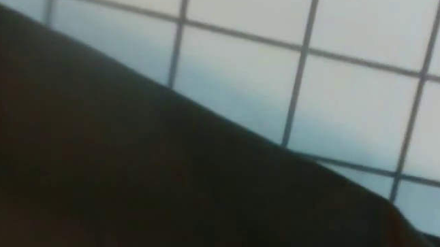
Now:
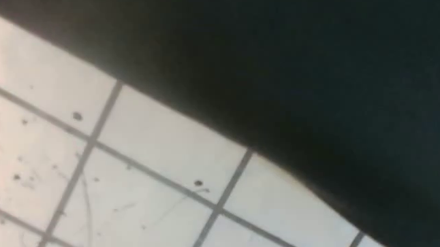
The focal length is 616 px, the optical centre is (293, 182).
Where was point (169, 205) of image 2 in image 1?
out of view
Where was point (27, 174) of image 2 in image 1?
out of view
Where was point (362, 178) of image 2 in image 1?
out of view
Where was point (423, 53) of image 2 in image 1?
out of view
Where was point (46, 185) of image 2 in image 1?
out of view
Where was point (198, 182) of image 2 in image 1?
out of view
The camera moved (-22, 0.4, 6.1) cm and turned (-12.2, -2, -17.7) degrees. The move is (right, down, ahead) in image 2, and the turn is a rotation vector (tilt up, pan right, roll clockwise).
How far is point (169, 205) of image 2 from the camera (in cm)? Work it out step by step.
Match in image 1: out of view, so can't triangulate
Depth ≈ 21.0 cm
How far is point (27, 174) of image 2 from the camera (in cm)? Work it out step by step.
Match in image 1: out of view, so can't triangulate
Depth ≈ 21.0 cm
